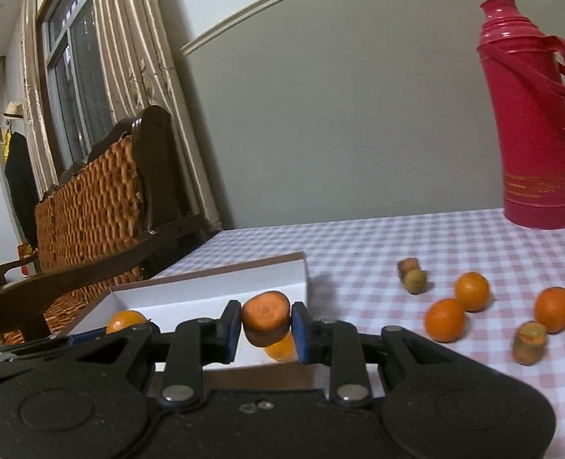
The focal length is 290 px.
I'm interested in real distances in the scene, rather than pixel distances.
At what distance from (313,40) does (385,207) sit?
390 mm

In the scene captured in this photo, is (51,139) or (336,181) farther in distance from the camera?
(51,139)

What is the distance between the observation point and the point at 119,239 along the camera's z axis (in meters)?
0.74

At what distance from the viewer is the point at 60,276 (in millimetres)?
435

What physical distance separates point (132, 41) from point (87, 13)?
3.013 ft

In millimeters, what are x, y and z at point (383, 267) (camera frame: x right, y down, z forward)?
(135, 50, 379)

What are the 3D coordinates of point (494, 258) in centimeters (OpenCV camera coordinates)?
(27.0, 3.4, 30.6)

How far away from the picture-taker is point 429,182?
533 millimetres

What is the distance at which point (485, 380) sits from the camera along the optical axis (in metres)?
0.05

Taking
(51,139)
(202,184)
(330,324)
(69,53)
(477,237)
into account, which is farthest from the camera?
(51,139)

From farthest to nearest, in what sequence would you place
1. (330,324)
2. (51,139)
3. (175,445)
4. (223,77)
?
(51,139), (223,77), (330,324), (175,445)

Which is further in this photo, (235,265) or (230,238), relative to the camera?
(230,238)

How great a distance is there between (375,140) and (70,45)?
1.80 meters

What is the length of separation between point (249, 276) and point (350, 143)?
1.190 ft

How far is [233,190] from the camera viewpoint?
0.79m

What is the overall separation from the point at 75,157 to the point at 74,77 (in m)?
0.60

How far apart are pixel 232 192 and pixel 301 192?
211mm

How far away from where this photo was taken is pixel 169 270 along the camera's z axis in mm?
583

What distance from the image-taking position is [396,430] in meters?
0.04

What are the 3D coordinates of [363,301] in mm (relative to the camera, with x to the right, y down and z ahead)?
(91, 80, 317)

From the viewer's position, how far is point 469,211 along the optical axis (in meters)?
0.47

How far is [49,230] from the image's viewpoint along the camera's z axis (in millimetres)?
1259

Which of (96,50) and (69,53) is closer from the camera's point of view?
(96,50)
